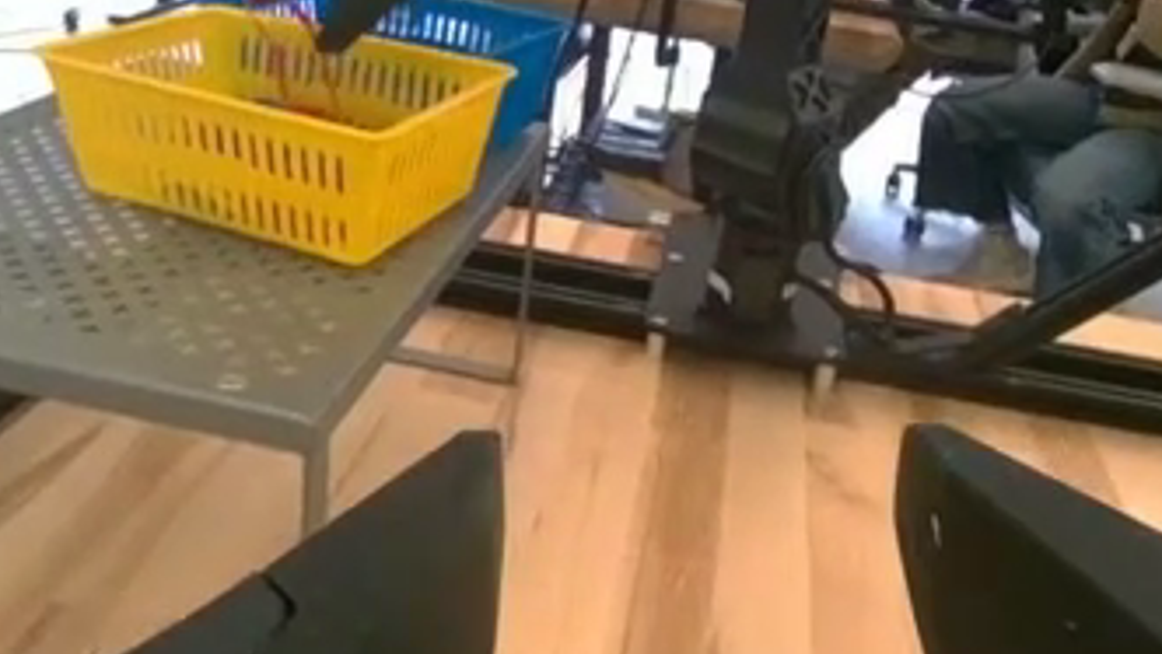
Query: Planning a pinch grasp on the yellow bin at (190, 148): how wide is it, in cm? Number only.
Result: 16.1
